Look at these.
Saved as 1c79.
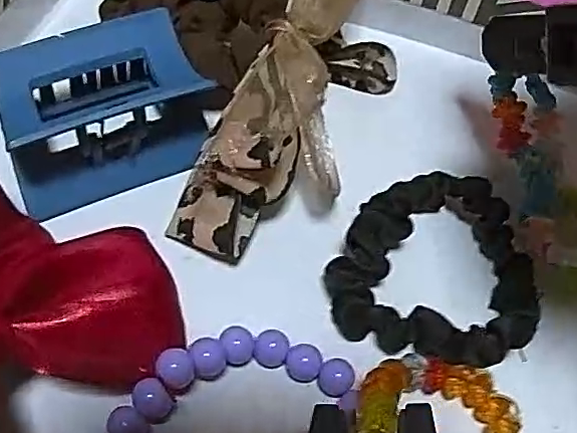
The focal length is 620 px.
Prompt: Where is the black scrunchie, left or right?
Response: right

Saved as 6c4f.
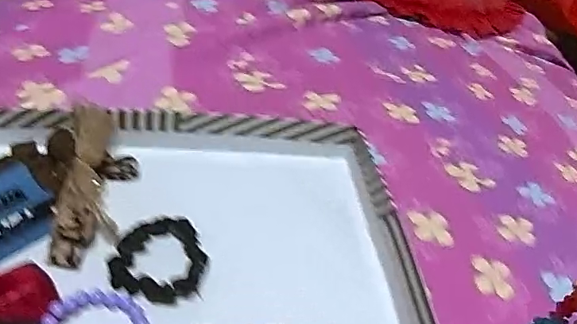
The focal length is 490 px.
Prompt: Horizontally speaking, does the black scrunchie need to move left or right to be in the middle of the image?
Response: right

